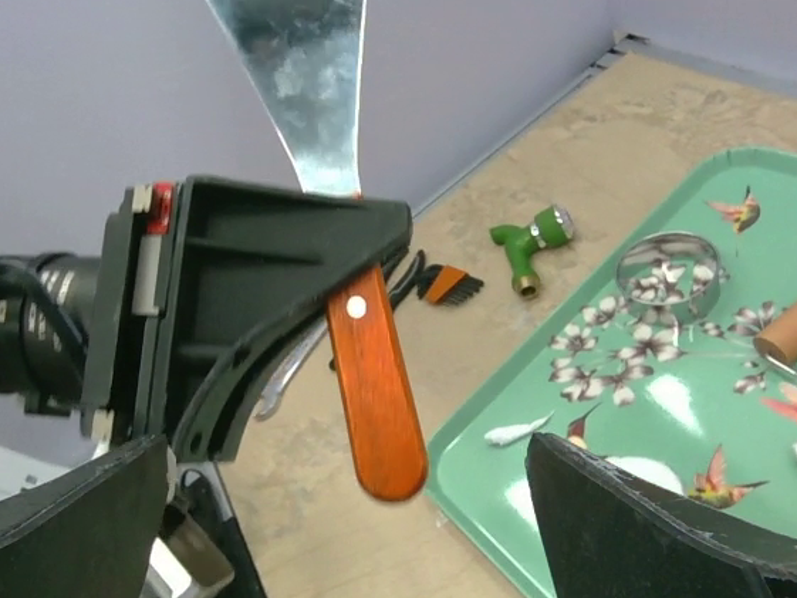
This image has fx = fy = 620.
Give your best guess for how wide the reddish-brown wooden handle is. Answer: 24 millimetres.
Let me check the distance from the reddish-brown wooden handle seen at (372, 372) to the green tray seen at (681, 406). Answer: 369 millimetres.
What does the reddish-brown wooden handle measure lengthwise? Answer: 80 millimetres.
